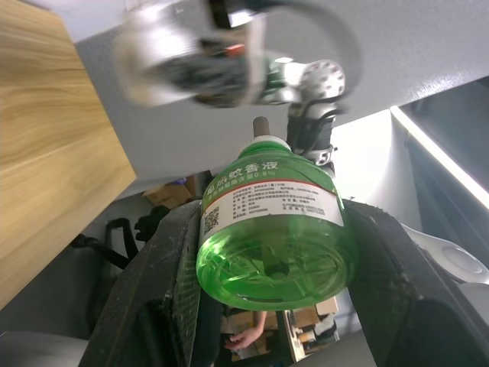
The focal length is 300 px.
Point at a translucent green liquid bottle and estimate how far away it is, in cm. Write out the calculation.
Pixel: (277, 250)
Opposite edges: (202, 217), (350, 231)
Apparent size = √((350 − 202)² + (231 − 217)²) = 149 px
Actual size ≈ 3.8 cm
Depth = focal length × actual size / apparent size = 300 × 3.8 / 149 = 7.7 cm
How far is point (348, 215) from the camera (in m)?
0.08
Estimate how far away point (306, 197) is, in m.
0.07
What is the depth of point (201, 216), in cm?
8.4
